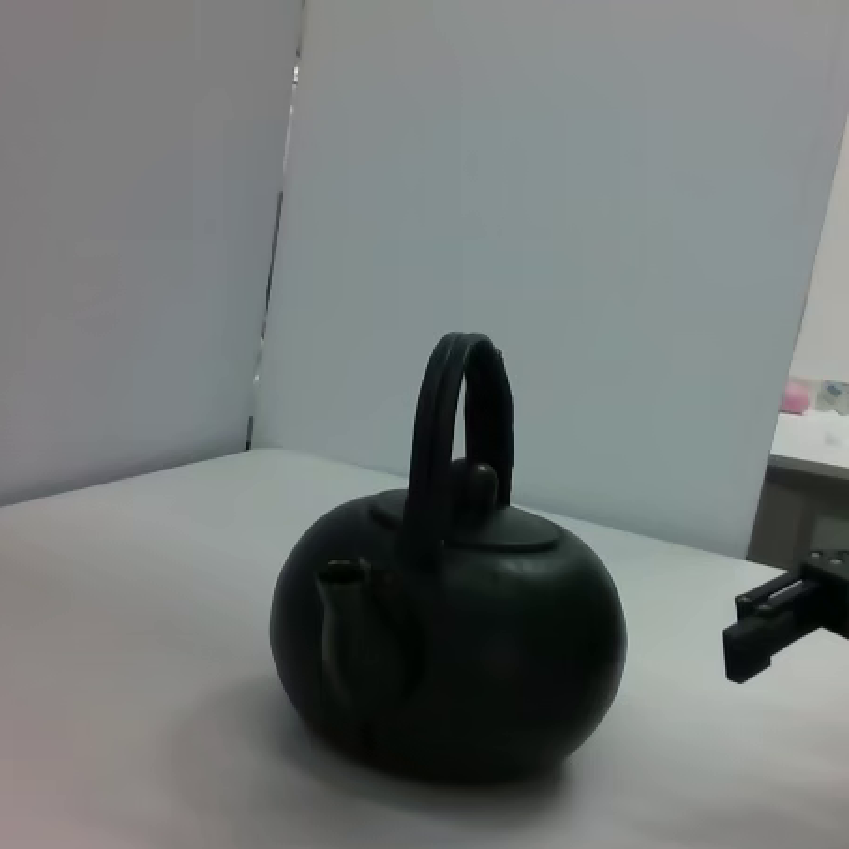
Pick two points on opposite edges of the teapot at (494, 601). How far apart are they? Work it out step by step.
Physical span ≈ 11.7 cm
Edge pixels: (352, 501), (617, 688)
Apparent span = √((617 - 352)² + (688 - 501)²) = 324 px
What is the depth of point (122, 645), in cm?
48.7
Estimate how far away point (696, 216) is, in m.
0.793
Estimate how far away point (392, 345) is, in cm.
88.6
